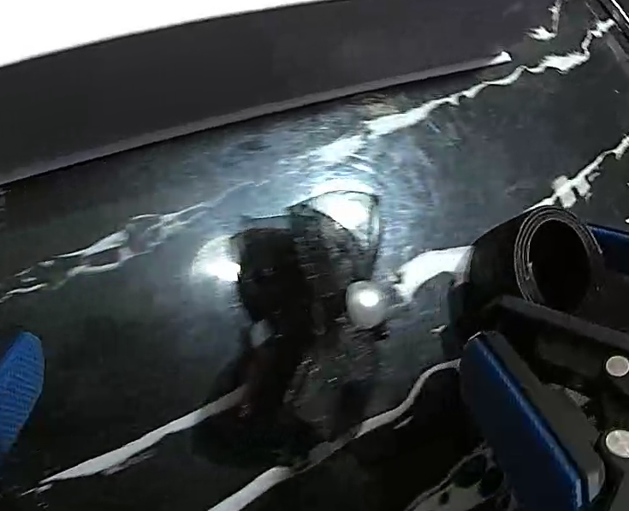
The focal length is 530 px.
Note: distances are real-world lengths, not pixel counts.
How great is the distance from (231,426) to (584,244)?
0.418 feet

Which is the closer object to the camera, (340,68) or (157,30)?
(157,30)

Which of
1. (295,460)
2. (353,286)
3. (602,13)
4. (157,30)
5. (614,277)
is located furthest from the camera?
(602,13)

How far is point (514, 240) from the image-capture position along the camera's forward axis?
0.155 metres

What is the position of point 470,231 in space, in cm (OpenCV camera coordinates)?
(5.5, -0.7, 18.1)

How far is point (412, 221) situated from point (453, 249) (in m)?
0.018

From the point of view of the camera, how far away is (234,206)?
6.18 inches

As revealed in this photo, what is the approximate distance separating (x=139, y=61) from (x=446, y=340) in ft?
0.414

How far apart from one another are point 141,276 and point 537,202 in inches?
5.79

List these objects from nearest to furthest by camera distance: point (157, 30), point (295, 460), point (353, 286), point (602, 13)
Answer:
point (157, 30) < point (353, 286) < point (295, 460) < point (602, 13)

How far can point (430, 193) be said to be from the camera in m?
0.179

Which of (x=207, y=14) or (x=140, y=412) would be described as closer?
(x=207, y=14)

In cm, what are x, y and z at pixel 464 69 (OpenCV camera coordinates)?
(6.1, -7.1, 19.3)

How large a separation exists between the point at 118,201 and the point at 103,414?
0.063 metres

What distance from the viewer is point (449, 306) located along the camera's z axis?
17.3 centimetres

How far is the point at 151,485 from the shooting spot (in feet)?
0.441

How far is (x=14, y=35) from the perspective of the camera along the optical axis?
0.142 meters

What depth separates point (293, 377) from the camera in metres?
0.153

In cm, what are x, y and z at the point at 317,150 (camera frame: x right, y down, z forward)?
(0.1, -3.4, 16.9)

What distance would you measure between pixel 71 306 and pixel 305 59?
97mm

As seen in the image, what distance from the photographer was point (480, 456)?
0.166 meters

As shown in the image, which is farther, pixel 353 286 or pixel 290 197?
pixel 290 197

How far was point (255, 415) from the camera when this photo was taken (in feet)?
0.484
